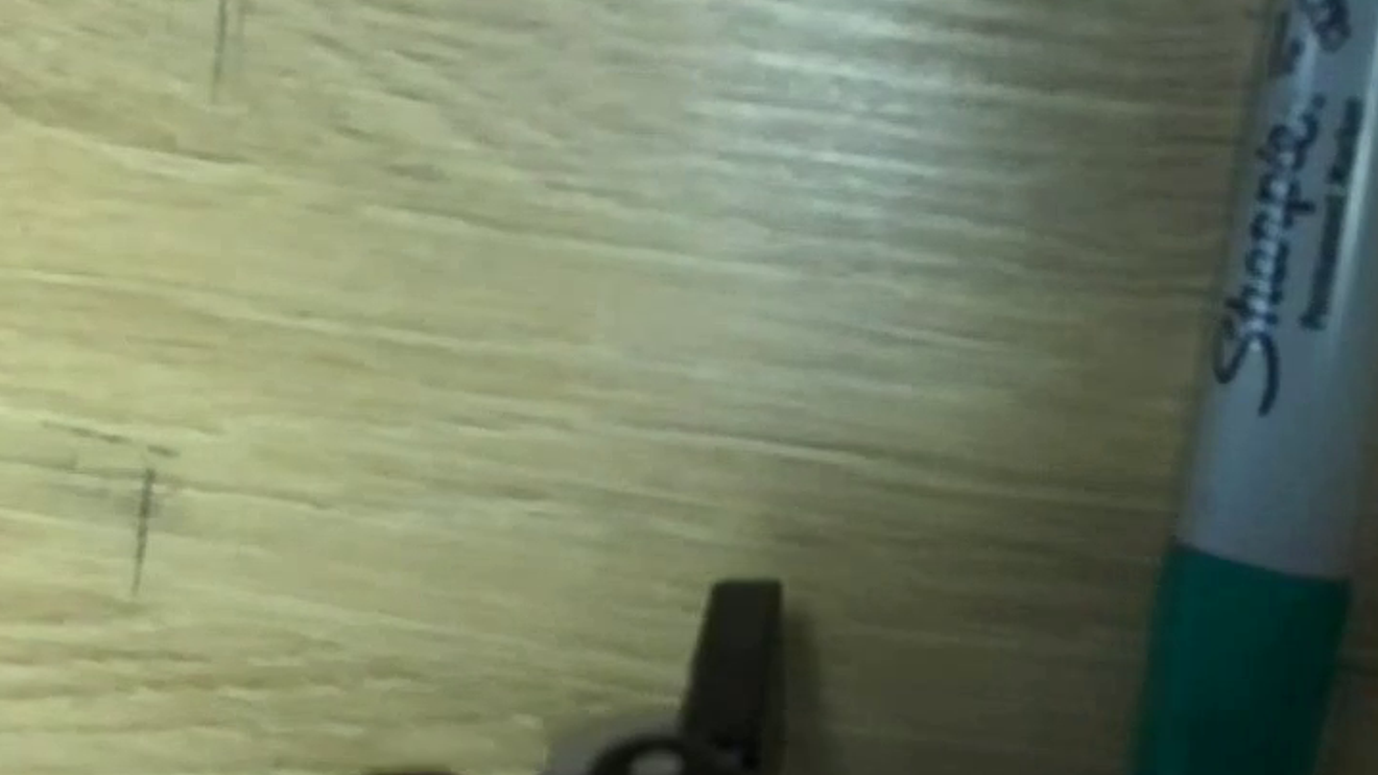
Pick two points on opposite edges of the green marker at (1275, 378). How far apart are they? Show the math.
Physical size ≈ 1.7 cm
Endpoints: (1209, 367), (1374, 395)
Size in the image = √((1374 − 1209)² + (395 − 367)²) = 167 px
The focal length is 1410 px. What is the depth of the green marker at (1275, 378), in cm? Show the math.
Distance from the camera = focal length × physical size / size in the image = 1410 × 1.7 / 167 = 14.4 cm
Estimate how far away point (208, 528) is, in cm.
17.9
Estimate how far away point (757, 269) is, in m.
0.170
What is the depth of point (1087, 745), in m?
0.173
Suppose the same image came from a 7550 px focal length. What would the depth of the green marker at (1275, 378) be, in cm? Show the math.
Distance from the camera = focal length × physical size / size in the image = 7550 × 1.7 / 167 = 76.9 cm
